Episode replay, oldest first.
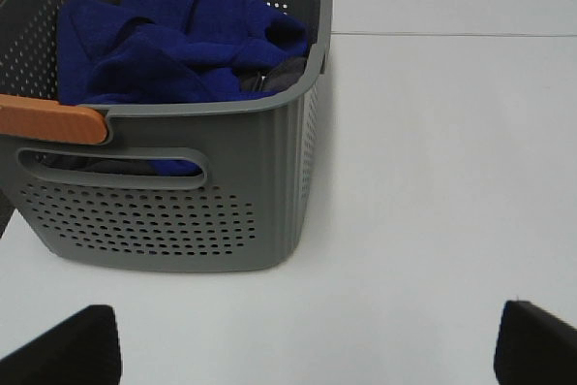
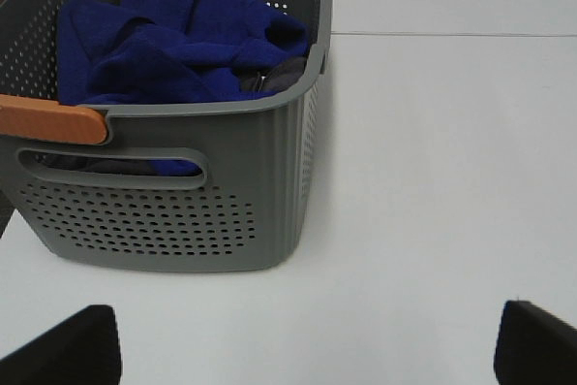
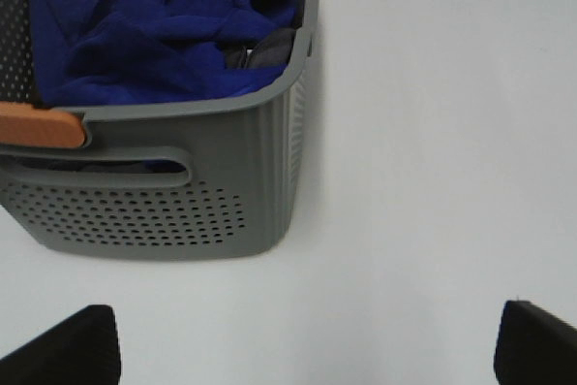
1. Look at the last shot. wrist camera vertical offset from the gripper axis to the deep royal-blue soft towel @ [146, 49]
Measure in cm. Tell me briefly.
That's 5.6 cm up, gripper frame.
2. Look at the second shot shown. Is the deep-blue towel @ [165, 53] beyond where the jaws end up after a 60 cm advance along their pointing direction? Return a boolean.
false
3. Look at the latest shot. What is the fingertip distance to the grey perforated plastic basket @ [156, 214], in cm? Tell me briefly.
The gap is 25.6 cm.
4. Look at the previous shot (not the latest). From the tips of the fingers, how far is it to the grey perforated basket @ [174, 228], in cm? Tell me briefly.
Roughly 26.4 cm.
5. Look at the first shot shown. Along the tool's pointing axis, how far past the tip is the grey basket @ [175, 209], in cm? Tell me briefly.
Close to 22.2 cm.
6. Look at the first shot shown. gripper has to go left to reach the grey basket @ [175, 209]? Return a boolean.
true
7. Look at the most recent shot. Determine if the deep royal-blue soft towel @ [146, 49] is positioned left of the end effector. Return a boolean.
true
